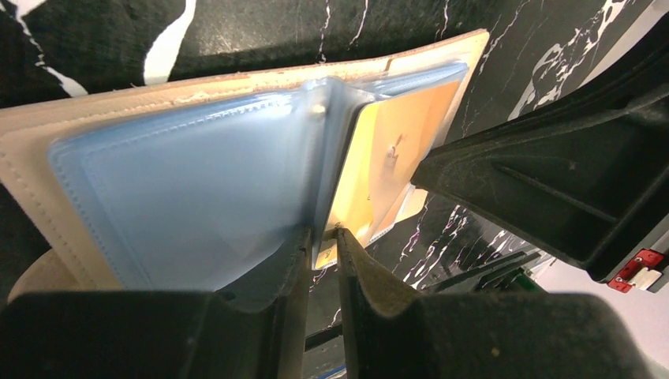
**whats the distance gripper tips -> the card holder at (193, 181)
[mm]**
The card holder at (193, 181) sits 65 mm from the gripper's fingertips.

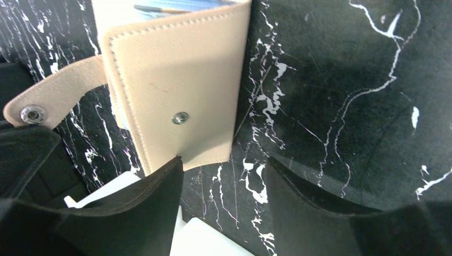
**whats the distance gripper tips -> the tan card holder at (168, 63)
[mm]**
The tan card holder sits 70 mm from the gripper's fingertips.

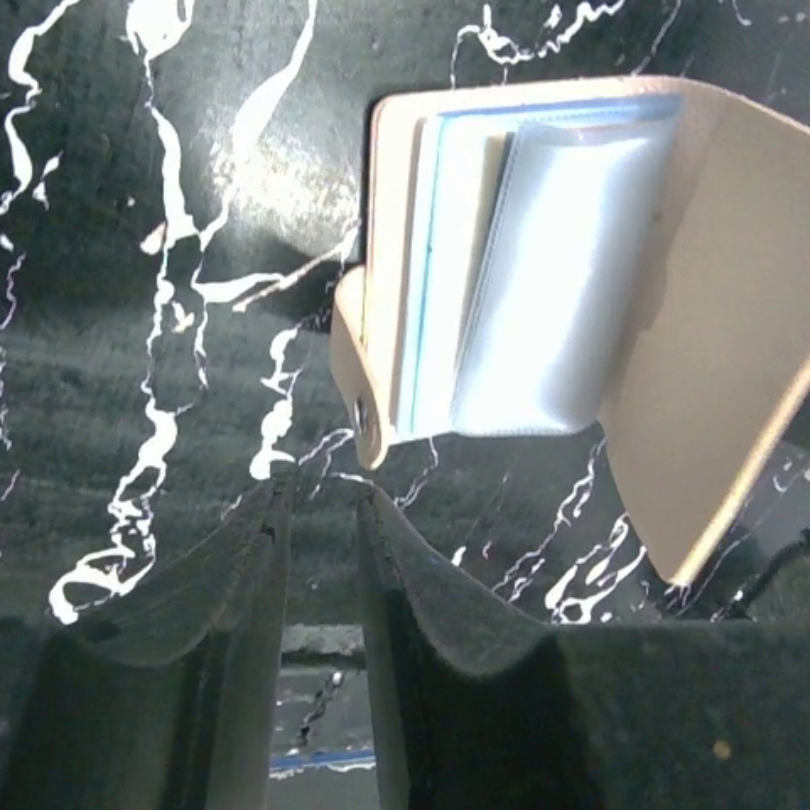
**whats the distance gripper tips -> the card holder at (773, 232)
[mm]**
The card holder at (773, 232) sits 112 mm from the gripper's fingertips.

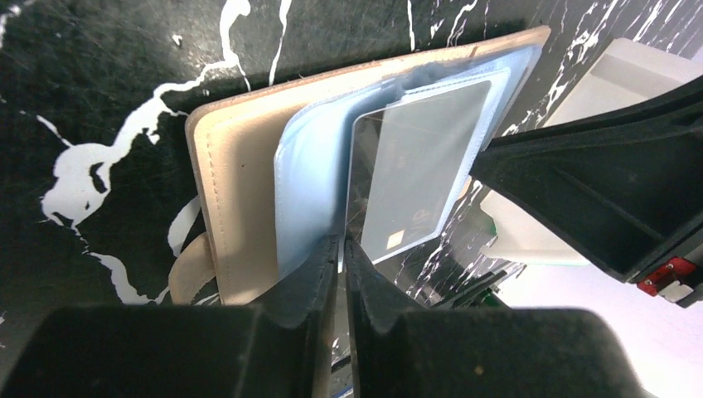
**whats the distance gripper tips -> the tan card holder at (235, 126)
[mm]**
The tan card holder sits 77 mm from the gripper's fingertips.

